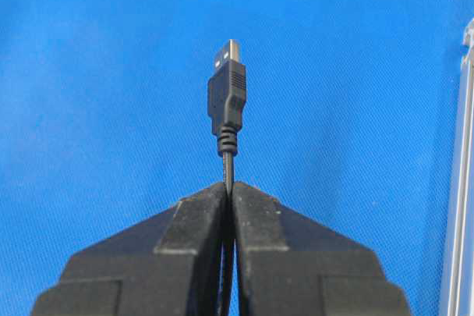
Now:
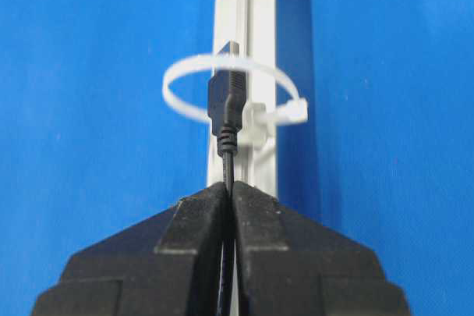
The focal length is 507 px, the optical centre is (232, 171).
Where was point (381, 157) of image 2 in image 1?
out of view
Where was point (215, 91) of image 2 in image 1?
moved
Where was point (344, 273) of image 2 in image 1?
on the gripper
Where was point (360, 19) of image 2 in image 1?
out of view
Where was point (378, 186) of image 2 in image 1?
out of view
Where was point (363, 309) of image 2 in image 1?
on the gripper
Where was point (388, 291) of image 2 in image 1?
on the gripper
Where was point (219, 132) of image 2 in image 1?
moved
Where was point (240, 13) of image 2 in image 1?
out of view
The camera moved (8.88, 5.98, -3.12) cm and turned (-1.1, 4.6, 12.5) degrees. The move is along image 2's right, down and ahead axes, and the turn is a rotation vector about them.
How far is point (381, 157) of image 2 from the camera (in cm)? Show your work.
In image 1: out of view, so can't triangulate
Depth by eye ~ 24.1 cm
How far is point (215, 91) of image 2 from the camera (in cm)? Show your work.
In image 1: it moved, so can't triangulate
Depth by eye ~ 16.0 cm
